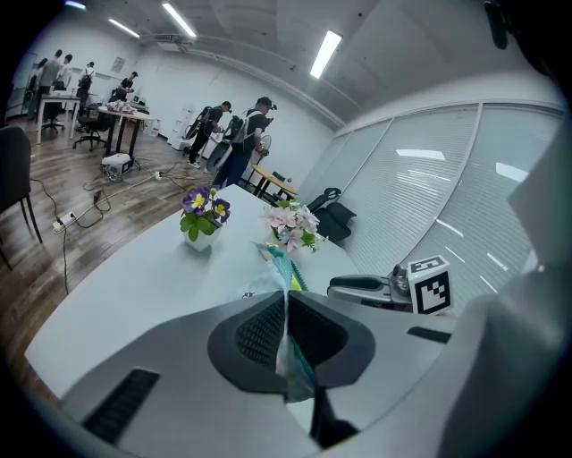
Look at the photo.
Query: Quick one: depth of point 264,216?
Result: 0.36 metres
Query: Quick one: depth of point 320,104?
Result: 2.45 metres
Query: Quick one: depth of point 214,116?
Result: 2.19 metres
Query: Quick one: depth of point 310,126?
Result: 2.97 metres
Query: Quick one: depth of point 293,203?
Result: 0.41 metres
